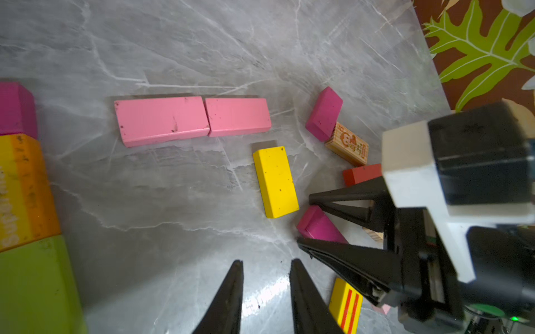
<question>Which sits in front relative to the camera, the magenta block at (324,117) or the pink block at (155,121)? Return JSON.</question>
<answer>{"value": "pink block"}</answer>
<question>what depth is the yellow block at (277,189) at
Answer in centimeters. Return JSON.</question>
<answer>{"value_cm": 17.3}</answer>
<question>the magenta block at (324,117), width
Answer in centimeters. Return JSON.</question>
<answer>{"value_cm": 3.3}</answer>
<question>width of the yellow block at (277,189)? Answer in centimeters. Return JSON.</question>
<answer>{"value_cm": 3.2}</answer>
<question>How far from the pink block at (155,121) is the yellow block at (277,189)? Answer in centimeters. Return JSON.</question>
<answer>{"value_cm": 11.2}</answer>
